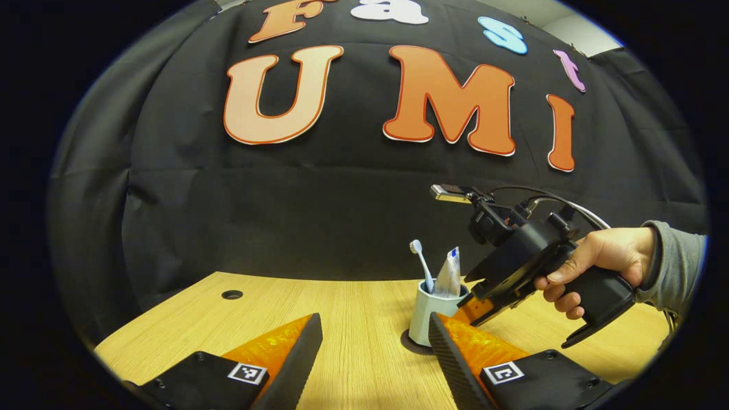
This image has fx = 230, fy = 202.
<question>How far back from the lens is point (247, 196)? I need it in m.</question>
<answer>~0.498 meters</answer>
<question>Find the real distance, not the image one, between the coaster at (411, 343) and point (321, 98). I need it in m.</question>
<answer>~0.590 meters</answer>
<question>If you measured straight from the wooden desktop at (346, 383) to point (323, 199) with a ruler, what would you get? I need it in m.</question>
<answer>~0.421 meters</answer>
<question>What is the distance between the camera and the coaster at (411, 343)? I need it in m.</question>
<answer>~0.301 meters</answer>
